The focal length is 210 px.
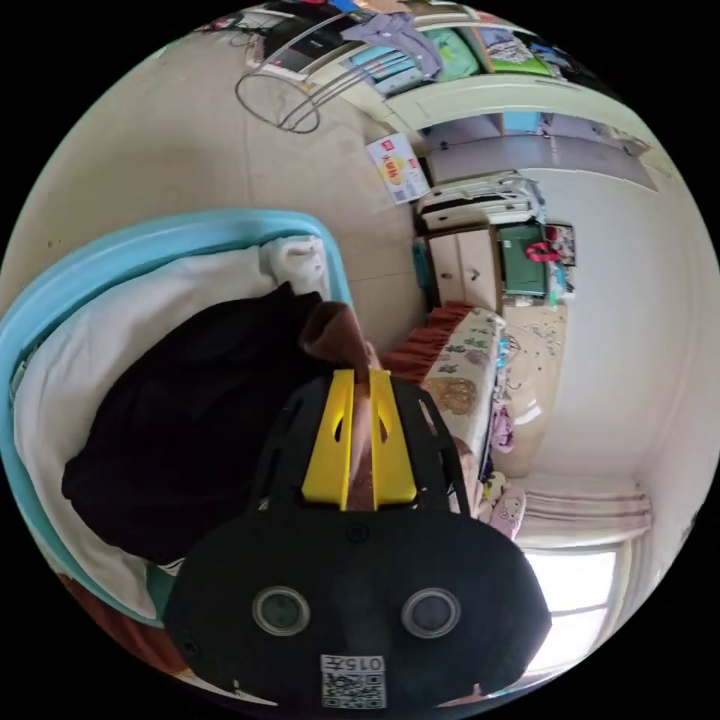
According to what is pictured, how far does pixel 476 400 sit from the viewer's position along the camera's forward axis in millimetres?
423

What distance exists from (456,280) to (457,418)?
2.901ft

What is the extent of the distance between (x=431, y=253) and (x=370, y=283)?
55.0 centimetres

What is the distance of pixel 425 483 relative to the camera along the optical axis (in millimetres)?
63

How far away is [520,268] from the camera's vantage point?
2.974ft

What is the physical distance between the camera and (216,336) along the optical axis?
15.9 cm

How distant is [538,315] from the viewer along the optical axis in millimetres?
1089

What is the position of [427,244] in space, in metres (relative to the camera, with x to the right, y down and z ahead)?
(0.349, -0.674, 1.004)

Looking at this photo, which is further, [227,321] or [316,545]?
[227,321]

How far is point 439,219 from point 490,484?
153.6cm

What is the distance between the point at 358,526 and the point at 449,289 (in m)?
1.168

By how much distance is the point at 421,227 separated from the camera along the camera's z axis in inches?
40.65

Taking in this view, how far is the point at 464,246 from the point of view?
0.878 m

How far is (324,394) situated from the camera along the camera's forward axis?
0.330 ft

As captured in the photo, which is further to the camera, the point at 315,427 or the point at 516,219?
the point at 516,219

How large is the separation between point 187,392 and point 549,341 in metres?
1.770

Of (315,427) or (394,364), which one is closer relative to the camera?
(315,427)

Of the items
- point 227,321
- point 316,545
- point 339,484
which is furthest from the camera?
point 227,321

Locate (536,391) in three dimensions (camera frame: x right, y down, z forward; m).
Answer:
(1.386, 0.194, 1.334)

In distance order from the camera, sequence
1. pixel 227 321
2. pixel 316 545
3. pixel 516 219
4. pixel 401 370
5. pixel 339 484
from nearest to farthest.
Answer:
pixel 316 545 < pixel 339 484 < pixel 227 321 < pixel 401 370 < pixel 516 219

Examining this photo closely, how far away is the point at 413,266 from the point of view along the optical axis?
1.014 m

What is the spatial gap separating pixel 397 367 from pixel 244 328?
1.515 feet

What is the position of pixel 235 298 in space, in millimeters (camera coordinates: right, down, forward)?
(-132, -72, 186)
